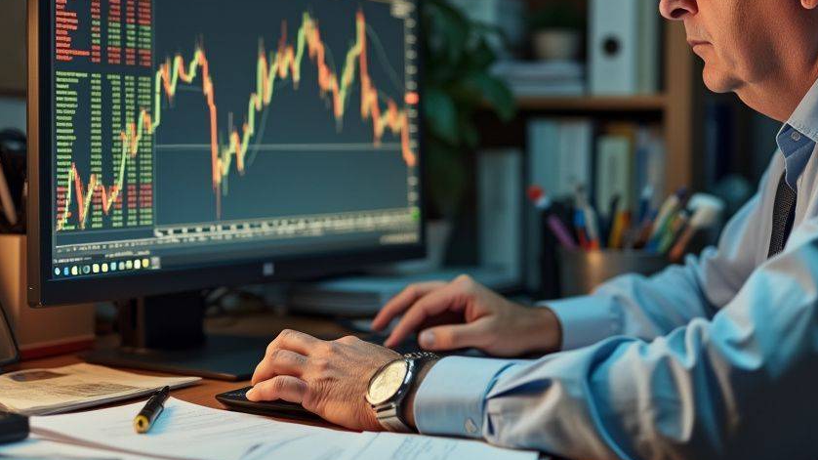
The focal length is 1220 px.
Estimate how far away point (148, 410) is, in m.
0.995
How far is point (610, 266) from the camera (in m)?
1.696
